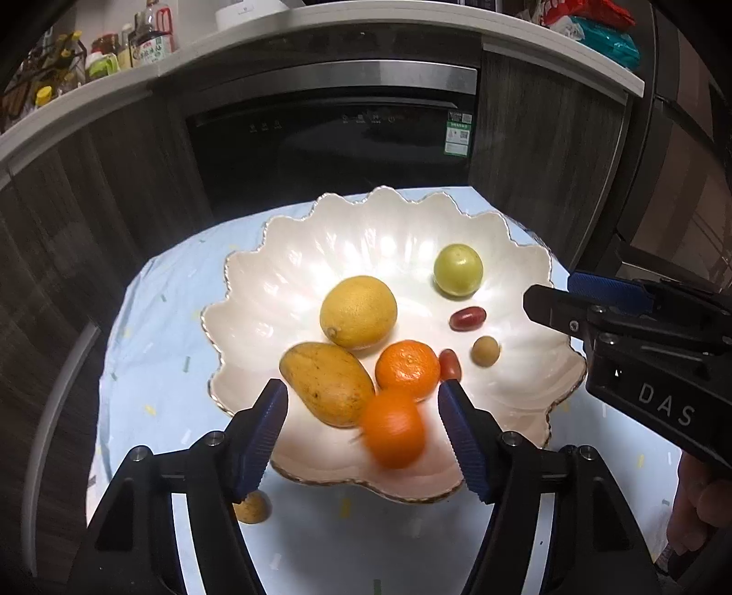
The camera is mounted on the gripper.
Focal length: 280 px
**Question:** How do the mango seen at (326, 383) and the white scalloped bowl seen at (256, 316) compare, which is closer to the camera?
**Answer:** The mango

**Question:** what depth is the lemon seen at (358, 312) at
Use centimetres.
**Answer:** Approx. 19.2 cm

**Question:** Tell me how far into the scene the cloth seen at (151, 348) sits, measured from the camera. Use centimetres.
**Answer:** Approx. 22.8 cm

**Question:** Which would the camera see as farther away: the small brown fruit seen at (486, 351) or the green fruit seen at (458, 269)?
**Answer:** The green fruit

